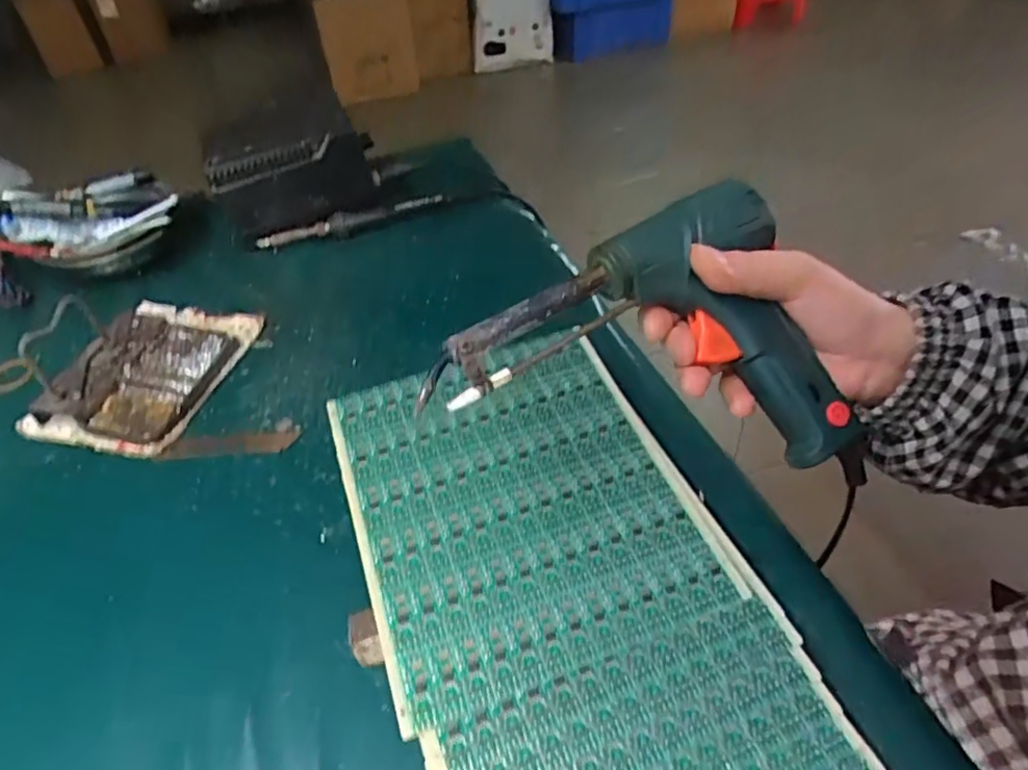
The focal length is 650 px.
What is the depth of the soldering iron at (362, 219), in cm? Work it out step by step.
Edges: (256, 238), (447, 199)
Actual size parallel to the image plane ≈ 18.8 cm
Size in the image = √((447 - 256)² + (238 - 199)²) = 195 px
Depth = focal length · actual size / size in the image = 650 · 18.8 / 195 = 62.7 cm
